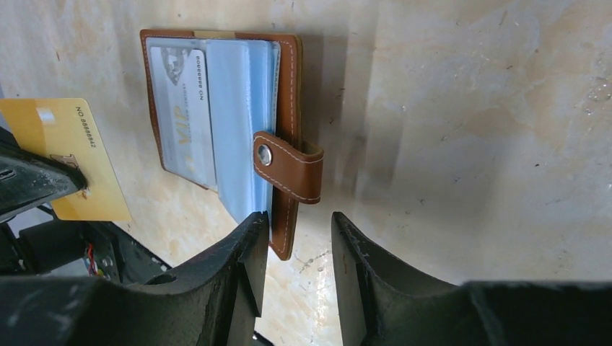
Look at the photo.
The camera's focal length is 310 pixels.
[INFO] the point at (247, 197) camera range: 15.7 cm
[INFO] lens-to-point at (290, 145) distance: 12.6 cm
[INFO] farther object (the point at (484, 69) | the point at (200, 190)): The point at (200, 190)
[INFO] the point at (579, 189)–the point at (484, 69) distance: 5.0 cm
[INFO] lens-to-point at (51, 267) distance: 39.6 cm
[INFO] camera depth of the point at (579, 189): 10.1 cm
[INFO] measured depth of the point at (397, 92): 12.7 cm
